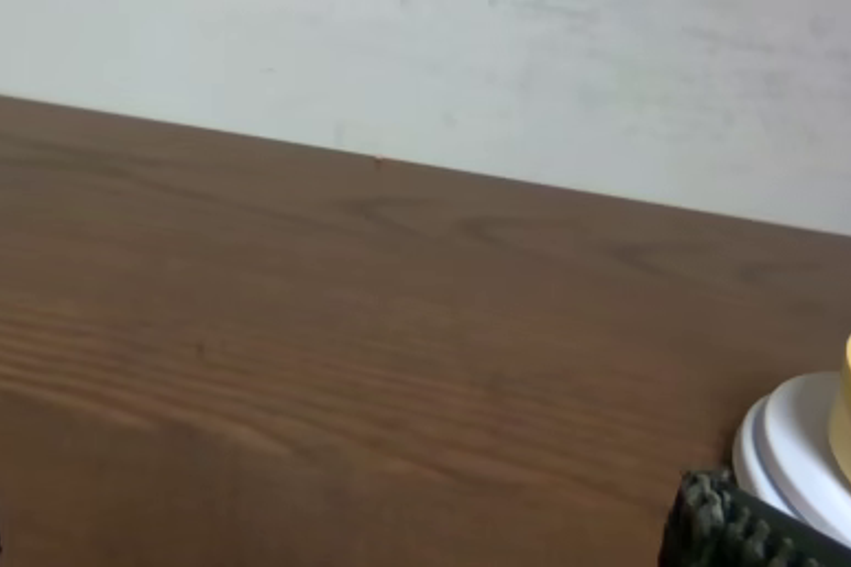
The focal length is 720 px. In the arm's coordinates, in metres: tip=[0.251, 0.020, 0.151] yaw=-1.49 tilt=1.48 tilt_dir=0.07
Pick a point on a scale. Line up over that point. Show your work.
Scale: at (786, 467)
Where the gripper would land: below the image
Gap right in the image ≈ 0.210 m
Gap up in the image ≈ 0.153 m
Image right, in the arm's axes = (cos(yaw), sin(yaw)) = (cos(-1.49), sin(-1.49)) = (0.081, -0.997)
Image up, in the arm's axes = (-sin(yaw), cos(yaw)) = (0.997, 0.081)
Move = gap right · image right + gap up · image up = 0.210 · (0.081, -0.997) + 0.153 · (0.997, 0.081) = (0.170, -0.197) m
Goal = tip + move = (0.251, 0.020) + (0.170, -0.197) = (0.421, -0.177) m
Length of the move = √(0.170² + (-0.197)²) = 0.260 m
Lined up before the move (within 0.02 m)? 0.260 ≥ 0.02, so no
